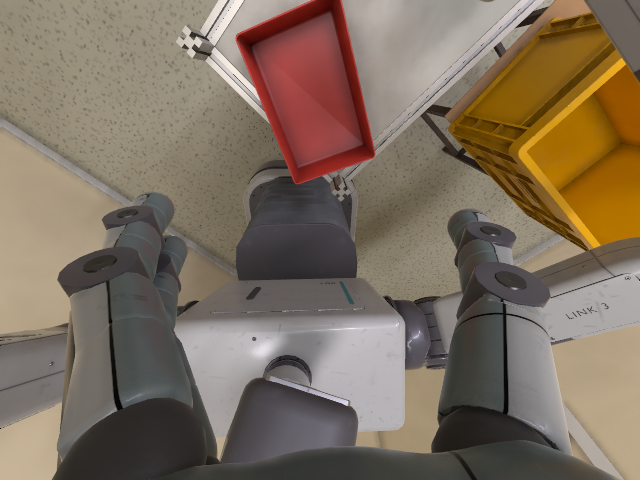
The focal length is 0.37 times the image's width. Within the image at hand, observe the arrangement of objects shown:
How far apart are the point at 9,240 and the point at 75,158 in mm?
509

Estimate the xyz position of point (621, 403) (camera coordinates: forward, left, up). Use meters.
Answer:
(0.975, -1.148, -0.622)

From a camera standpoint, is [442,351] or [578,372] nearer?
[442,351]

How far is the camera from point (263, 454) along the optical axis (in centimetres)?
17.0

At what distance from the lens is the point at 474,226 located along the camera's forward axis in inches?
4.29

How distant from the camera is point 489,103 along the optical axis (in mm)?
612

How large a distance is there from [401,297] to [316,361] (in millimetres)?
1482

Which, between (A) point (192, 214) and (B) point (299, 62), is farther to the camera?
(A) point (192, 214)

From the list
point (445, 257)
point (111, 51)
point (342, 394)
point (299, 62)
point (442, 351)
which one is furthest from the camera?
point (445, 257)

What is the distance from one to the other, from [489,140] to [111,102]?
137.6 centimetres

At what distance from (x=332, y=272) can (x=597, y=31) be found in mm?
701

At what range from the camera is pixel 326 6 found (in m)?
0.409

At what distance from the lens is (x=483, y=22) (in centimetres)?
45.2

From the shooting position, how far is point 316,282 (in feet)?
1.887

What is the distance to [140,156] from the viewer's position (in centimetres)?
117.8

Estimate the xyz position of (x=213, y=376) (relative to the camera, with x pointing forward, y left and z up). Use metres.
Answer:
(0.358, 0.149, -0.191)

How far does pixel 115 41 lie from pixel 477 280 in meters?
1.416

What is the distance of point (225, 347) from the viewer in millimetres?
356

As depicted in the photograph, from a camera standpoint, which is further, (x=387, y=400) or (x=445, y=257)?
(x=445, y=257)

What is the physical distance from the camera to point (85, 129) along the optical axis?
111.0 cm

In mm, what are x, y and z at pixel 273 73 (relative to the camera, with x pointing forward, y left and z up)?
(478, 87, 310)

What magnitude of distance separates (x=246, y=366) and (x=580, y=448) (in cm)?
140.8

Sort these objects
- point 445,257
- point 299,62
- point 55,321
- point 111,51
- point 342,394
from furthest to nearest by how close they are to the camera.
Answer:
point 445,257
point 111,51
point 55,321
point 299,62
point 342,394
